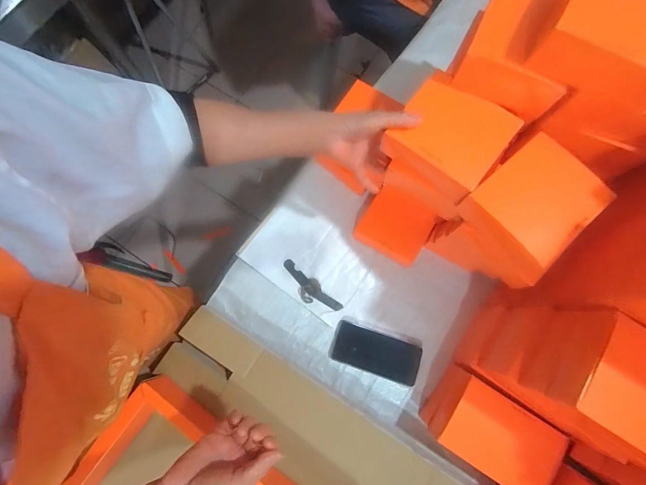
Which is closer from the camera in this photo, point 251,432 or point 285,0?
point 251,432

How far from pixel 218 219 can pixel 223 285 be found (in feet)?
2.603

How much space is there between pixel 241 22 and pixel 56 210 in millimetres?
1873

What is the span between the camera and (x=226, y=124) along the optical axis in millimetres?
340

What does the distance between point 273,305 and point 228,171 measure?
89.6cm

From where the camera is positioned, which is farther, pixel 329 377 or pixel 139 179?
pixel 329 377

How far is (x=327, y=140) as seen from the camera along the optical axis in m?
0.382

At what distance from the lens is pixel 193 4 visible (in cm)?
163.4

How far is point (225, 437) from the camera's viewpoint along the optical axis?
0.363 m

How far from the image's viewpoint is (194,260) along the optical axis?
1352 mm

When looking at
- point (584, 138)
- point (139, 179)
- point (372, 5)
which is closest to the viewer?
point (139, 179)

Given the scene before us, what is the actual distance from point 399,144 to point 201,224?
1151 mm

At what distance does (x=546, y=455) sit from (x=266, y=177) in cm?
121.8

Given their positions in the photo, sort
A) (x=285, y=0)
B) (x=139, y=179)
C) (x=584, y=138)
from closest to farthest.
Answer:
(x=139, y=179) < (x=584, y=138) < (x=285, y=0)

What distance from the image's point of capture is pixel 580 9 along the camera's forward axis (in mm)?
335

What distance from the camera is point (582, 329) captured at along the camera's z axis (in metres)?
0.370

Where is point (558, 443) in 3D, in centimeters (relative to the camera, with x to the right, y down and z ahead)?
(35.0, 30.0, 47.4)

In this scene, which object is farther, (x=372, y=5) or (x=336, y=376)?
(x=372, y=5)

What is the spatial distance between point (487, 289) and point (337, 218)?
0.327 m

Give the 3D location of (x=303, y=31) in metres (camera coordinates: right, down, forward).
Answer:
(-0.096, -1.050, 1.583)

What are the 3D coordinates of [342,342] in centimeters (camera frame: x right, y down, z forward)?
(3.8, 19.4, 61.7)

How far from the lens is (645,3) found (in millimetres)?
316

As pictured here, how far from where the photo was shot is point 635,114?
33.4 cm
